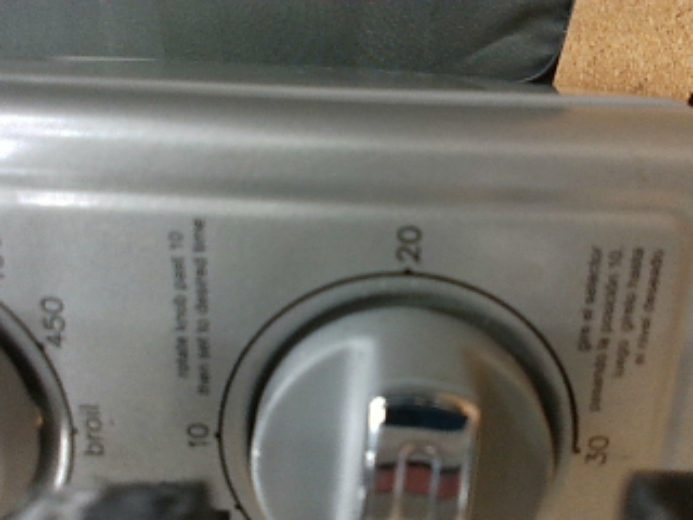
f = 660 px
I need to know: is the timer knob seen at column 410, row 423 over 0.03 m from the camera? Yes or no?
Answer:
Yes
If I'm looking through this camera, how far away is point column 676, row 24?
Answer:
22.3 cm
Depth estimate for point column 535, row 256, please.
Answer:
7.4 cm
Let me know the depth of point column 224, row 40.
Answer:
33.6 cm
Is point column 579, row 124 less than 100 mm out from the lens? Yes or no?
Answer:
Yes
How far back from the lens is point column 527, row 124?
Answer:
7.3 cm
